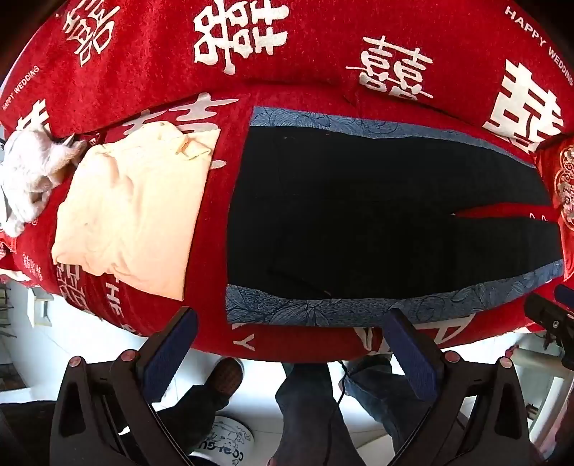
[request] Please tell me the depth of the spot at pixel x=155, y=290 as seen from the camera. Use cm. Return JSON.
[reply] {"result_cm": 29.1}
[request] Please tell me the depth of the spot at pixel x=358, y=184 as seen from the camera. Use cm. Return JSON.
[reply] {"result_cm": 30.4}
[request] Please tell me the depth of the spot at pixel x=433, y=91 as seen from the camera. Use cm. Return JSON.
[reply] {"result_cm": 29.9}
